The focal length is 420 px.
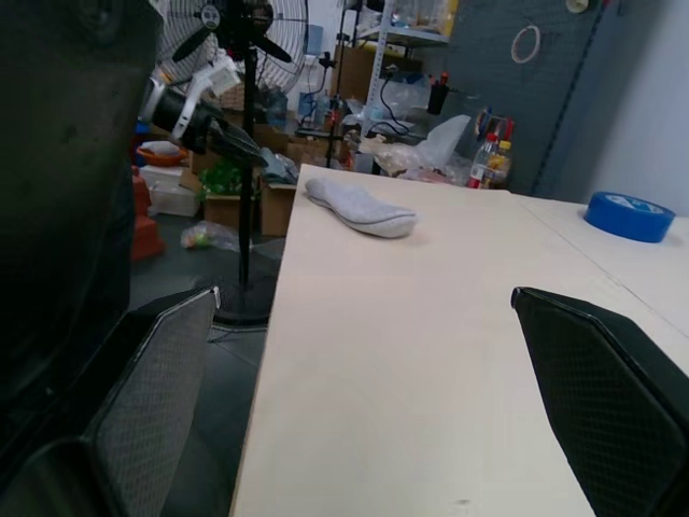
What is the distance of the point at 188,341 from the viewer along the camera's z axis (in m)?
0.087

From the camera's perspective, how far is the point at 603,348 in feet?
0.233

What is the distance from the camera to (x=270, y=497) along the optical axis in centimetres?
20.5

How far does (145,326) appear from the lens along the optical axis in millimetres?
73

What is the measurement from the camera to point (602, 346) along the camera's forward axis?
7.1 cm

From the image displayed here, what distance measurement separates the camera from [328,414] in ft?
0.845

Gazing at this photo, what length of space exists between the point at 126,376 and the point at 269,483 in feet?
0.586

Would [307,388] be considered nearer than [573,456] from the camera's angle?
No

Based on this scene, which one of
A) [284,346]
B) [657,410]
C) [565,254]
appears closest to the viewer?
[657,410]

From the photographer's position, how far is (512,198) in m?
0.773

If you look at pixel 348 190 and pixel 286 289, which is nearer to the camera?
pixel 286 289

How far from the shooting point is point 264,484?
0.211 m

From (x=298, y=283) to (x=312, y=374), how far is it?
0.390ft

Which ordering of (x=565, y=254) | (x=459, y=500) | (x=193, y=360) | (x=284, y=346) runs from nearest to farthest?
(x=193, y=360)
(x=459, y=500)
(x=284, y=346)
(x=565, y=254)

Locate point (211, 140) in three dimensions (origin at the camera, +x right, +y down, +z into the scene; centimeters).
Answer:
(-16.8, -14.5, 53.8)

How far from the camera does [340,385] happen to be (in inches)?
11.07

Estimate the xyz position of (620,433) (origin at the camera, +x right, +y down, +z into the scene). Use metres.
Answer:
(0.044, 0.029, 0.066)

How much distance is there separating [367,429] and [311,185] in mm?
404

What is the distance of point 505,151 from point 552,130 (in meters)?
0.123

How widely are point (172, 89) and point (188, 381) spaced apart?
0.506 meters

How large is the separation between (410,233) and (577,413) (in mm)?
469

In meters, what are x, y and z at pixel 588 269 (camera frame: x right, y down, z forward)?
(0.304, 0.019, 0.521)

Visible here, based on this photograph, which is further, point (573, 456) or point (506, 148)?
point (506, 148)
